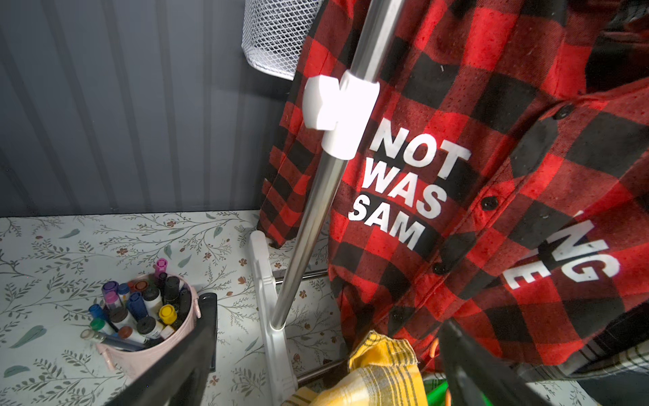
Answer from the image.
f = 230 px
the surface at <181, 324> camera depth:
280 millimetres.
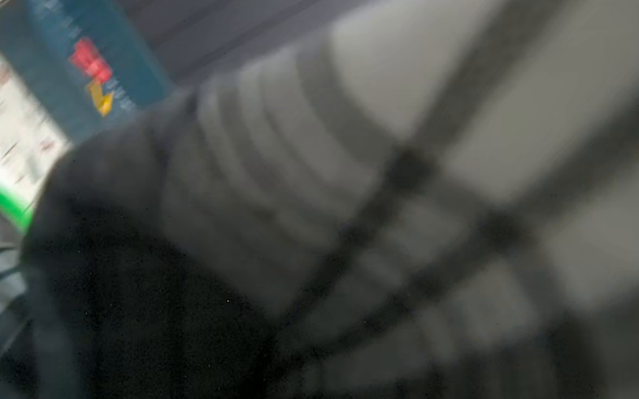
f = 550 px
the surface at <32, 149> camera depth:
509 millimetres.
